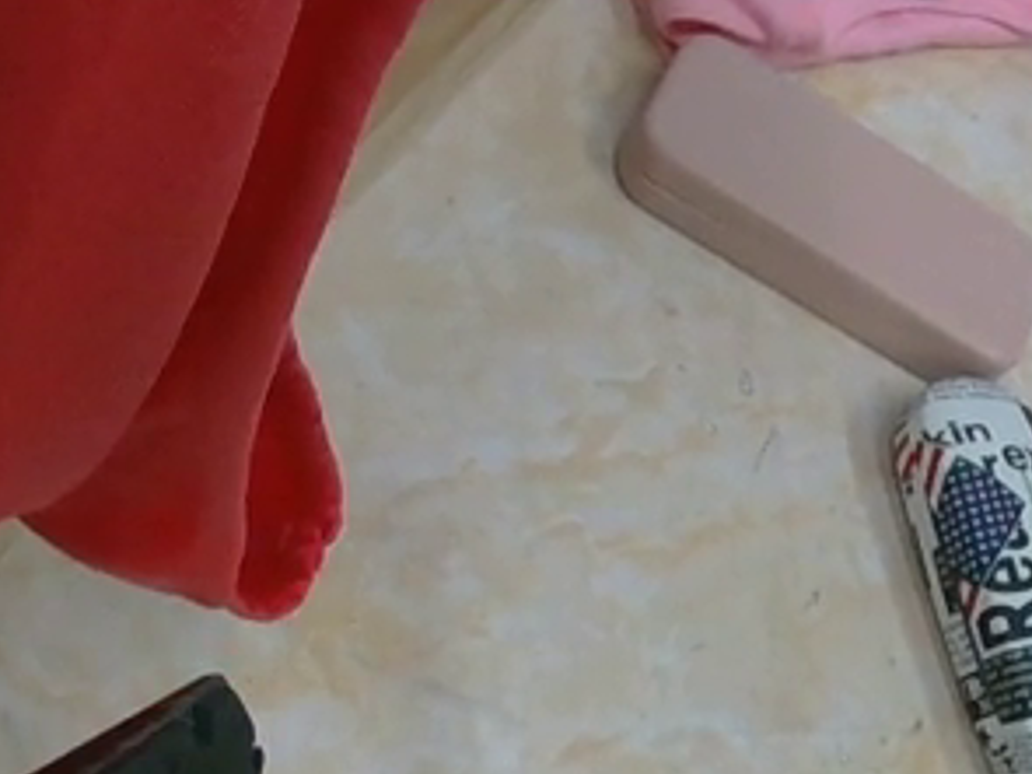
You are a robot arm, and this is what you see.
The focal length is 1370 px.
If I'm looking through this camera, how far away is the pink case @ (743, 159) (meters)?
The depth is 0.483 m.

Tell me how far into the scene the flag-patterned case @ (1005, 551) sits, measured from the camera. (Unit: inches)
The flag-patterned case @ (1005, 551) sits about 17.6 in away.

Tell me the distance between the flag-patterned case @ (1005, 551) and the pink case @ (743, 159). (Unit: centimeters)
Around 16.5 cm.

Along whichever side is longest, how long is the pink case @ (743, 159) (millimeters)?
Maybe 161 mm.

